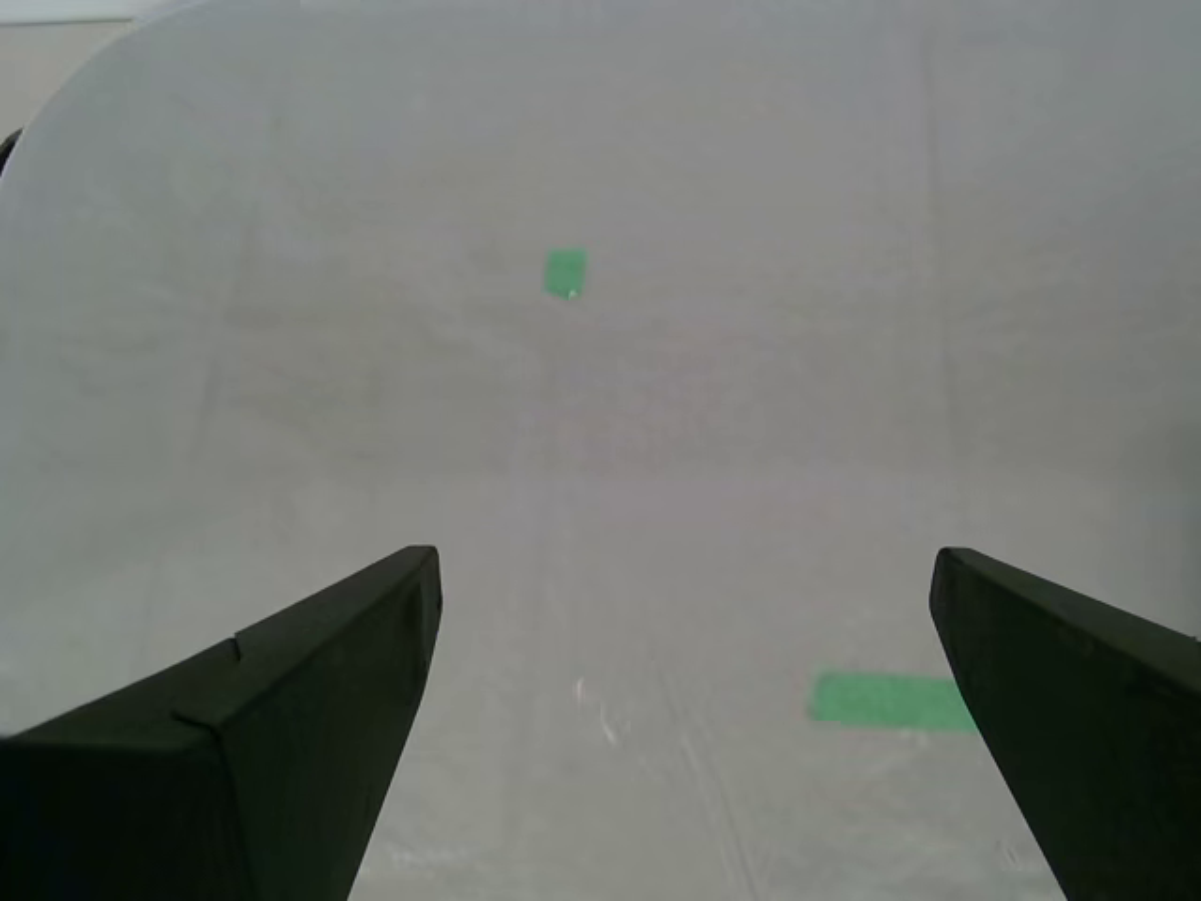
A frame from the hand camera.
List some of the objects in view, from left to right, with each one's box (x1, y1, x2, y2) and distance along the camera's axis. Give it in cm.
green tape strip: [544, 248, 587, 298]; 34.9 cm
green tape strip: [809, 672, 978, 732]; 27.6 cm

